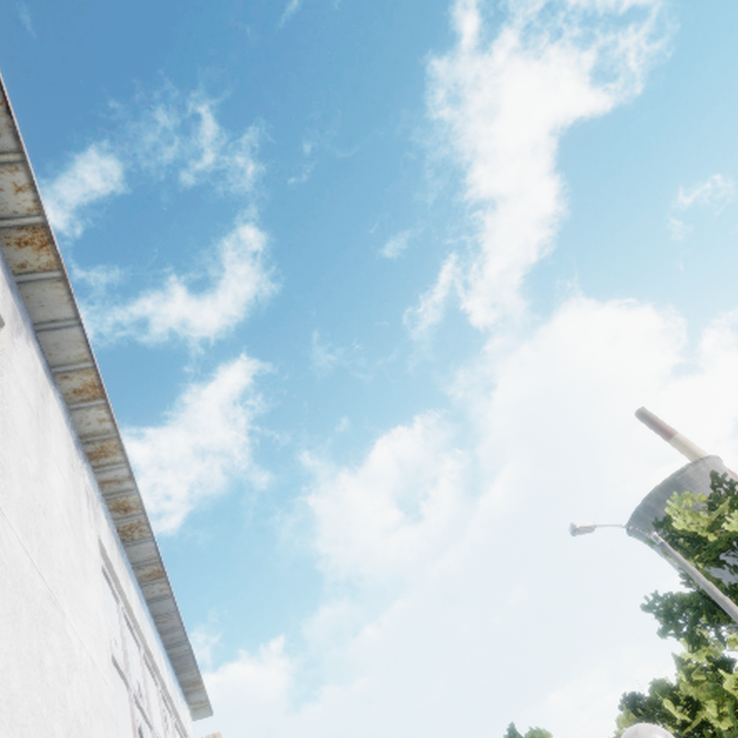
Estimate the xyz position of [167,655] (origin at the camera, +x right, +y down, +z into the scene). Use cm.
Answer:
(-345, 488, 847)

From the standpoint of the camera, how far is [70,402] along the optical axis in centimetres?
519

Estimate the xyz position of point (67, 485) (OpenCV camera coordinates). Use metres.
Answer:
(-2.54, 0.99, 4.20)

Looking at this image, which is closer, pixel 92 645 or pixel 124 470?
pixel 92 645

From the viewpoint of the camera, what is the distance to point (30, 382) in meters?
3.90

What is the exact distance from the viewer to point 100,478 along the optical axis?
5.87 m

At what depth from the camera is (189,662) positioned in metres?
8.82

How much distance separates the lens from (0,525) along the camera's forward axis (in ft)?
7.89

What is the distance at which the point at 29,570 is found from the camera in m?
2.64

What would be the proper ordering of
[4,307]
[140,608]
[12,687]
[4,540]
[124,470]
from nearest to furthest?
[12,687], [4,540], [4,307], [124,470], [140,608]

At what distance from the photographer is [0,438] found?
9.12 feet

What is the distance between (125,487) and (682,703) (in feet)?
110

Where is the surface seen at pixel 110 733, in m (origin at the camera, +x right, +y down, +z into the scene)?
(-1.79, 2.53, 3.38)

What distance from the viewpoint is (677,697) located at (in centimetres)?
2843

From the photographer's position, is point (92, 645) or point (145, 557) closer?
point (92, 645)

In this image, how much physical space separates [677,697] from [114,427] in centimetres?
3398

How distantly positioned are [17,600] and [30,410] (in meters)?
1.72

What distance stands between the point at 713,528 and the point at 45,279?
24005 millimetres

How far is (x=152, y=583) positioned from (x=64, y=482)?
12.8 ft

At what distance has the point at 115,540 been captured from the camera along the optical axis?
6115mm

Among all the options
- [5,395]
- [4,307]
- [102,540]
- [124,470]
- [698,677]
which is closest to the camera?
[5,395]

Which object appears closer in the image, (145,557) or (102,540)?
(102,540)

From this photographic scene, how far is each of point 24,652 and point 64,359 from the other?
3298 mm
